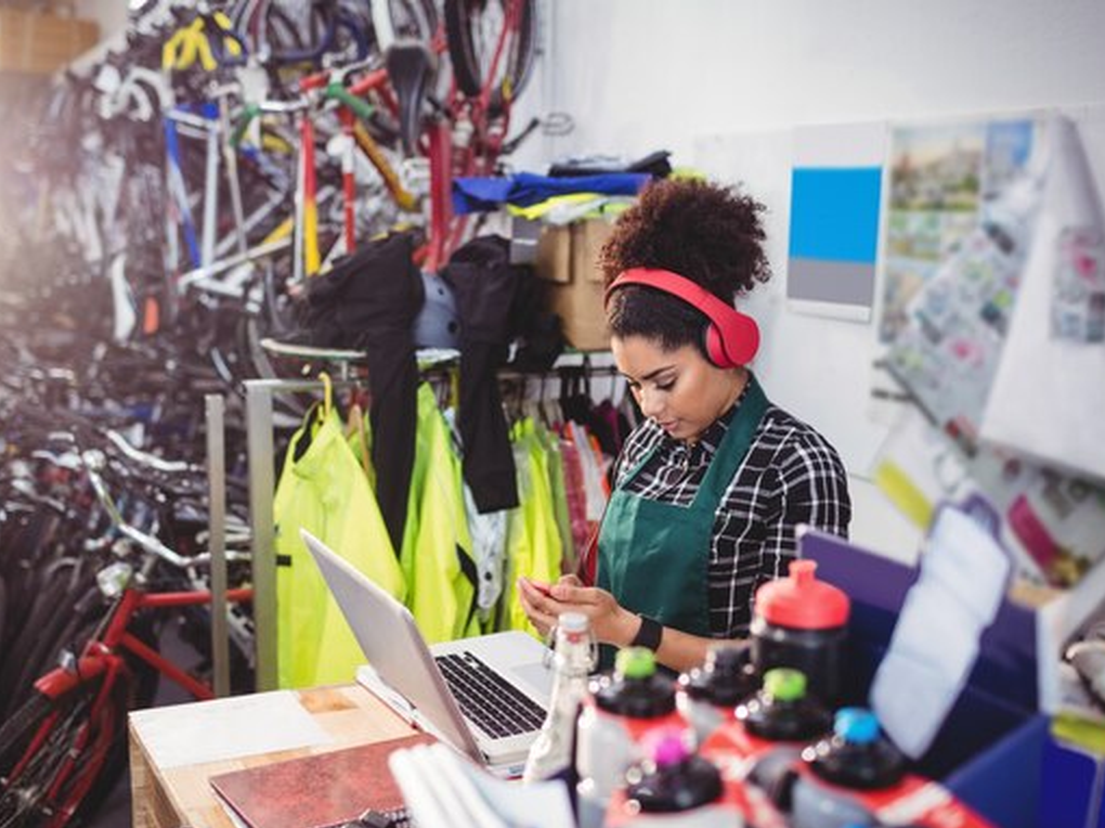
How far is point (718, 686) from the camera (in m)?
0.977
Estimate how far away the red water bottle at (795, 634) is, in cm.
99.8
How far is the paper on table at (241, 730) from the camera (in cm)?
175.7
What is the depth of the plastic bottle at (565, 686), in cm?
117.9
